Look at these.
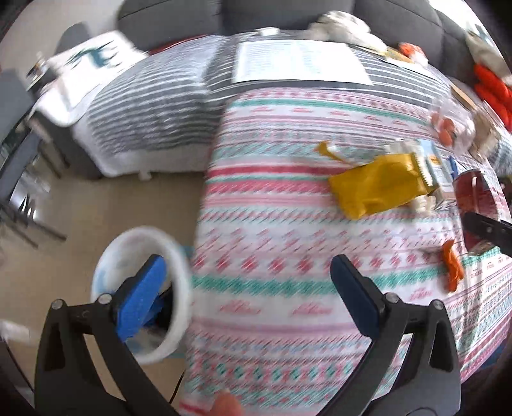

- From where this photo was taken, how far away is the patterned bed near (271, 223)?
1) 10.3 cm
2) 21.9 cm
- 2
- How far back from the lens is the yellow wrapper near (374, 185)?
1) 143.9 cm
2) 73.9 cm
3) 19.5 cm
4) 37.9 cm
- 3
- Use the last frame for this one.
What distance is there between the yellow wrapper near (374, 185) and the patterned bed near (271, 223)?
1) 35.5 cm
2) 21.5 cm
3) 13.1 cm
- 3
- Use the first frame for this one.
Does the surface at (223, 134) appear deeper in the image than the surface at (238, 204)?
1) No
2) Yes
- 2
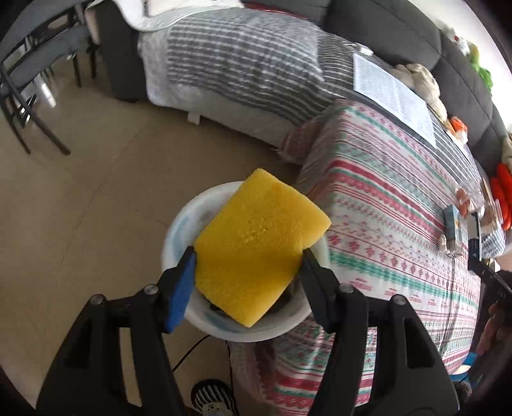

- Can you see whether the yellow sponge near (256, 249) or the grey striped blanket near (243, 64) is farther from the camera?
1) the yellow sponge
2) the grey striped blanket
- 2
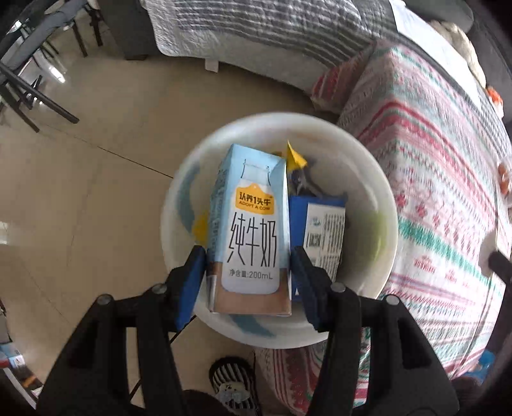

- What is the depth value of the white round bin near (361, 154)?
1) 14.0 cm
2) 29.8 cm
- 1
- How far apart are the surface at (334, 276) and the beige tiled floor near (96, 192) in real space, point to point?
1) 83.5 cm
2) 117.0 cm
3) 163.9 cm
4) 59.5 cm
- 4
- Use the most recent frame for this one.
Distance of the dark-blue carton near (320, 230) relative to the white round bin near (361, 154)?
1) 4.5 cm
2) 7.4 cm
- 2
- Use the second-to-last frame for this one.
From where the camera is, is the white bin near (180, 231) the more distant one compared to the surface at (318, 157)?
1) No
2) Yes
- 1
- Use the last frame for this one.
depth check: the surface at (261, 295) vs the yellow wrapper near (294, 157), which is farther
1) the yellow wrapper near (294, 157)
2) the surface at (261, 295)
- 1
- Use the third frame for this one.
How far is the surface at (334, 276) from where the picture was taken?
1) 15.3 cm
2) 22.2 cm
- 1
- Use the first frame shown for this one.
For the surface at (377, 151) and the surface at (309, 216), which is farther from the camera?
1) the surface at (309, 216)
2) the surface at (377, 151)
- 2
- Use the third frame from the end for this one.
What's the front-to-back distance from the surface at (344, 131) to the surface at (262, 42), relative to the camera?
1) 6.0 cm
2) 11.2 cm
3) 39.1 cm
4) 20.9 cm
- 2
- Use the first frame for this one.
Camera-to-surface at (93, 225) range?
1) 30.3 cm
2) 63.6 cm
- 2
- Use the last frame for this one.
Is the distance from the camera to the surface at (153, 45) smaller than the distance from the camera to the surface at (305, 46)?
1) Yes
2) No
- 2
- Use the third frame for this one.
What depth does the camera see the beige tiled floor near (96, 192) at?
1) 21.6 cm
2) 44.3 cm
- 2
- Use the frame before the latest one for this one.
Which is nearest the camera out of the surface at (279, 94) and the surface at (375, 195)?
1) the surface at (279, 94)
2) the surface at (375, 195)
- 2
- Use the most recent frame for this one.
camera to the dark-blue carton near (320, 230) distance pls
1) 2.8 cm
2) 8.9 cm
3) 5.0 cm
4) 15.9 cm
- 4
